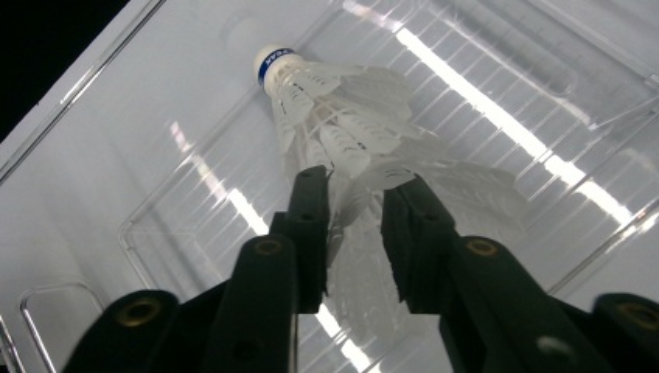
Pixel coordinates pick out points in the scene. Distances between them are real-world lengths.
Prompt: I'm wondering how far point (53,27) is from point (146,70). No need to be exact.
Response: Roughly 0.10 m.

Prompt: I'm wondering how far point (650,140) is from point (631,341). No need to be exact.
Response: Roughly 0.13 m.

Prompt: I'm wondering how far point (266,120) is from point (449,48). No need to be exact.
Response: Roughly 0.10 m.

